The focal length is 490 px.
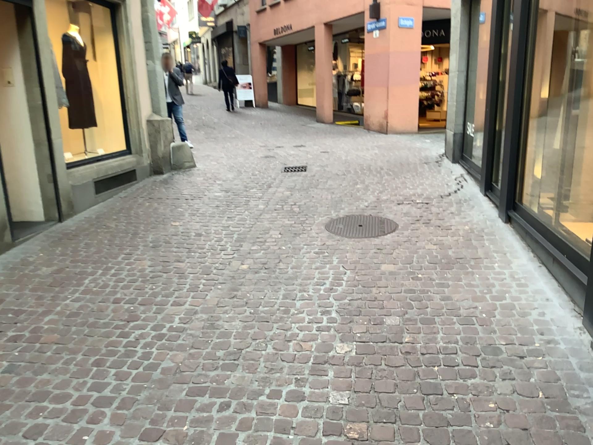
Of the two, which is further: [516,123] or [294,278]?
[516,123]

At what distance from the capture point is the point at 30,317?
10.6ft

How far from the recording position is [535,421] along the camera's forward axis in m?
2.09

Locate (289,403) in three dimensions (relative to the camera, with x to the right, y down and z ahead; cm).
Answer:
(-1, 85, 231)

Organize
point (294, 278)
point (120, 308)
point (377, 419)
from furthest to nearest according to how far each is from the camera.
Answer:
point (294, 278) → point (120, 308) → point (377, 419)

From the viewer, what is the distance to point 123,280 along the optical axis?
3750 mm

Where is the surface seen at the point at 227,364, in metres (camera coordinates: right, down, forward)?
(-0.35, 0.76, 2.65)

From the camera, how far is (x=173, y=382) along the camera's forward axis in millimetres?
2520

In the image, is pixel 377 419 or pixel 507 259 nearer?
pixel 377 419

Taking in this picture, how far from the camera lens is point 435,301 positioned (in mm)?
3160

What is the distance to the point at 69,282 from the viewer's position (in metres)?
3.73

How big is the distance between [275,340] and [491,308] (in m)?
1.34

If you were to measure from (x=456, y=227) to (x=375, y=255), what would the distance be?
1.01 metres

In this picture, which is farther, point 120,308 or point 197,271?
point 197,271

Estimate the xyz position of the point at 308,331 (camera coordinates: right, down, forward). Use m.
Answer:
(0.10, 0.65, 2.93)

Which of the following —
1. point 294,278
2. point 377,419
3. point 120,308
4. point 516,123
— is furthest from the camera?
point 516,123

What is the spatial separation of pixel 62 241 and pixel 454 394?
3763mm

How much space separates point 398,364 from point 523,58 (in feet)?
10.1

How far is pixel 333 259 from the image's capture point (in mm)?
3979

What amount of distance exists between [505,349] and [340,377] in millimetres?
889

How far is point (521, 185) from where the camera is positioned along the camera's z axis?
4332 mm

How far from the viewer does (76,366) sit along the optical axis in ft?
8.77

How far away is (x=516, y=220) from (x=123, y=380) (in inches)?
138
